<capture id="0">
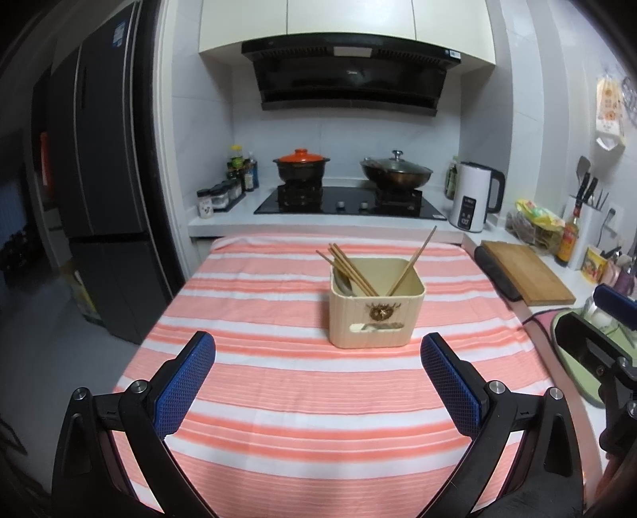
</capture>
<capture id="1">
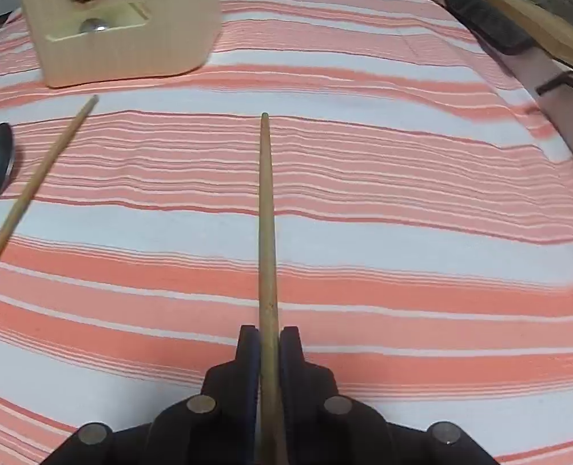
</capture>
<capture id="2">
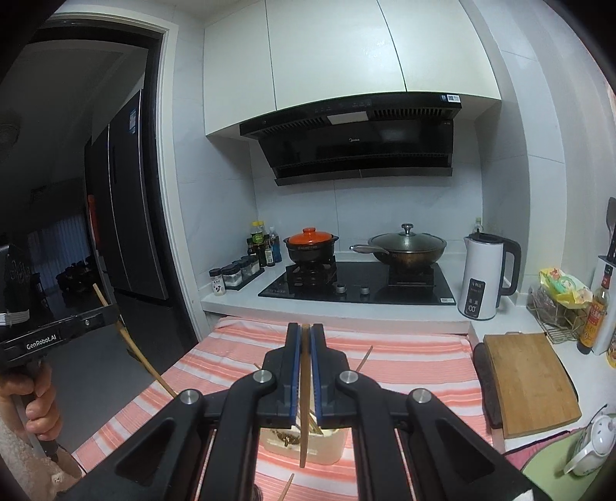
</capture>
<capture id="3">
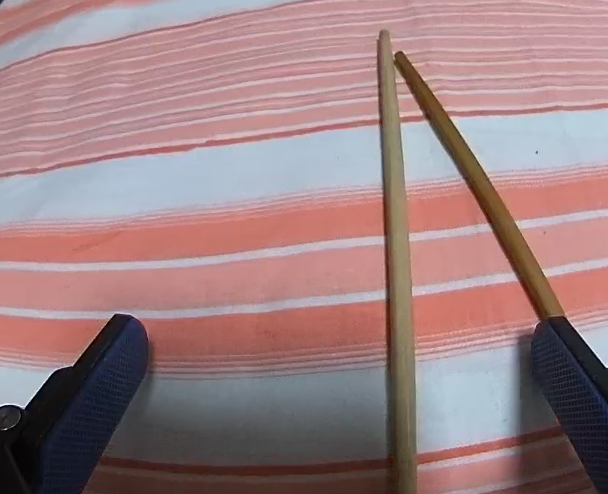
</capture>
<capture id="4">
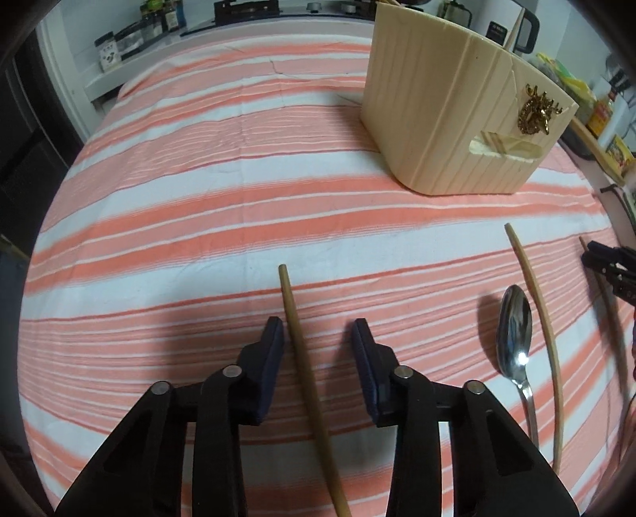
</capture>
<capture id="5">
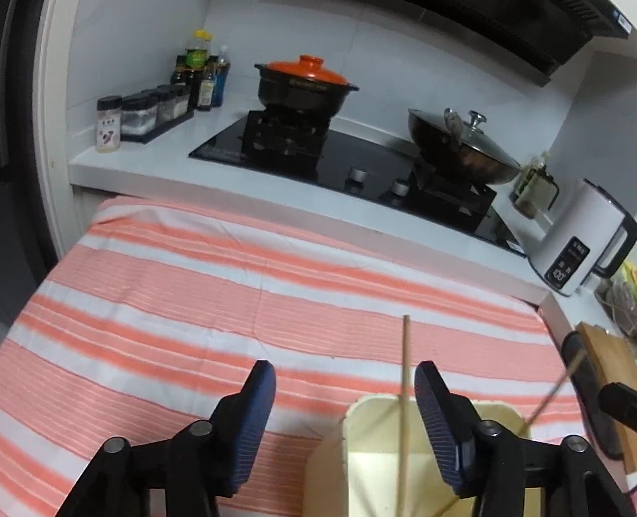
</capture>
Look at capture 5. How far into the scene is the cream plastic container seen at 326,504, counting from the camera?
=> 0.151 metres
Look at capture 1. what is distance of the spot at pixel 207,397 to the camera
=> 0.076 metres
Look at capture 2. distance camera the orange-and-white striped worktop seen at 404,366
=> 0.536 metres
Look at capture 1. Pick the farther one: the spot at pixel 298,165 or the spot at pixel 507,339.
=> the spot at pixel 298,165
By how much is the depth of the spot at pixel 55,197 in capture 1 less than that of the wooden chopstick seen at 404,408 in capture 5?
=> 0.034 metres
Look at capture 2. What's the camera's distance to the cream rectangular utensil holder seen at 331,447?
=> 0.295 metres
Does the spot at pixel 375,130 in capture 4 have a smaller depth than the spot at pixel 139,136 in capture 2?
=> yes
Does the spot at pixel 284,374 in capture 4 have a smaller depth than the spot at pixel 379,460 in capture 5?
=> yes
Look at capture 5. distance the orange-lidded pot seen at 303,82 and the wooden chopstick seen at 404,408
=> 0.610 metres
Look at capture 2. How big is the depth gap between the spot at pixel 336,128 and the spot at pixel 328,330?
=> 0.151 metres
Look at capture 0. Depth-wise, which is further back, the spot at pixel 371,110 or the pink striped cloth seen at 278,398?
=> the spot at pixel 371,110
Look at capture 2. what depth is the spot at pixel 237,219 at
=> 1.192 metres
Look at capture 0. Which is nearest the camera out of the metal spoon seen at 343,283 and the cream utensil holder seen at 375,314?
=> the cream utensil holder
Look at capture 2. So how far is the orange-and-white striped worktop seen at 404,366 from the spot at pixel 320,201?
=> 0.934 metres
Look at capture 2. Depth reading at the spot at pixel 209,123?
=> 0.887 metres
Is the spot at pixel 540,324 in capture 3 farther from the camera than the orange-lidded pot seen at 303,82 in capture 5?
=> no
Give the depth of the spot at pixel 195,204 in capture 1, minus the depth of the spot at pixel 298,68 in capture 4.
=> -0.101 metres
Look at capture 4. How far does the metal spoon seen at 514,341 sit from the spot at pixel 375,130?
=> 0.189 metres
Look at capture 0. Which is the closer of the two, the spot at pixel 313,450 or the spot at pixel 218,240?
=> the spot at pixel 313,450
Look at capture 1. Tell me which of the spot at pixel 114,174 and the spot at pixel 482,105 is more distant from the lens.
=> the spot at pixel 482,105
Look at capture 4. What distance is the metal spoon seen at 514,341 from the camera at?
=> 0.103 metres
